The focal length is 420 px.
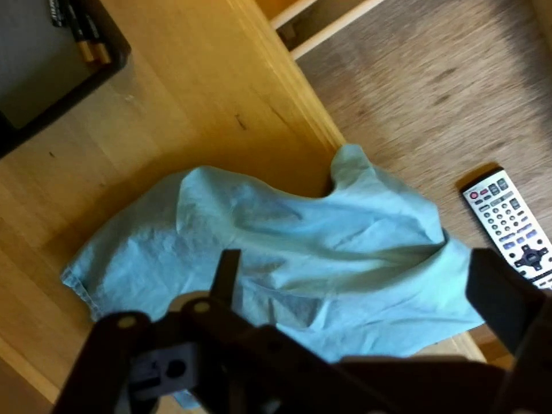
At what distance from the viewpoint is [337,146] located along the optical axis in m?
0.365

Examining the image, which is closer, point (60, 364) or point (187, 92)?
point (187, 92)

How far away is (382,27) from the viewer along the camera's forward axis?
0.429m

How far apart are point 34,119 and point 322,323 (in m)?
0.310

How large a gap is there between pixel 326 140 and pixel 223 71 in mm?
103

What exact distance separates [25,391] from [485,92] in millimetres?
638

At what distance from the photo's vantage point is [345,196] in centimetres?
29.1

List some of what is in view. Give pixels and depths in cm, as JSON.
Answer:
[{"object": "remote", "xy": [519, 232], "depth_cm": 48.4}]

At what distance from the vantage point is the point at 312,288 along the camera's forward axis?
33.7 centimetres

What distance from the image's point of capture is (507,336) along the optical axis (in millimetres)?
133

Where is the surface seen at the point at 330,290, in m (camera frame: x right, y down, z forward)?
(0.044, 0.067, 0.337)

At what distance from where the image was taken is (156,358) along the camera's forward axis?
0.109m

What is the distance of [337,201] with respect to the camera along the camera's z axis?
0.957 ft

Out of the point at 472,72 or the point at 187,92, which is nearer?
the point at 187,92

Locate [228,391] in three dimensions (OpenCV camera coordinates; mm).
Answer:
(-11, 44, 99)

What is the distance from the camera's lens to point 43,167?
1.331ft

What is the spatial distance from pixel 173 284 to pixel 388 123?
0.933 ft

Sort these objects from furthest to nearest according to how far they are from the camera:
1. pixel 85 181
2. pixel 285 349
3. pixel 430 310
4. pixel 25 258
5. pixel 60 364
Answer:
pixel 60 364
pixel 25 258
pixel 85 181
pixel 430 310
pixel 285 349
